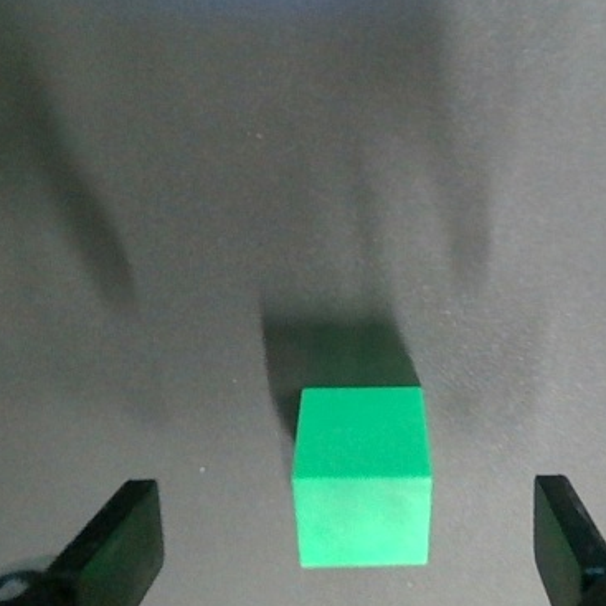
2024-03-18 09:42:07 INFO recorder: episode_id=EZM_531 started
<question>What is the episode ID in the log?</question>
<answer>The episode ID is EZM_531.</answer>
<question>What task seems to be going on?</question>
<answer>The gripper seems to be lining up to pick up a block.</answer>
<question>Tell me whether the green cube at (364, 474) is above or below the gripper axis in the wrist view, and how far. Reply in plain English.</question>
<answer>Moving 0.5 inches up aligns it.</answer>
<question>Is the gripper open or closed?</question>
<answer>The gripper is open.</answer>
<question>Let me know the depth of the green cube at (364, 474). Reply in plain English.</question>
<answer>Depth: 6.3 inches.</answer>
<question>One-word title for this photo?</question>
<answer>Cube</answer>
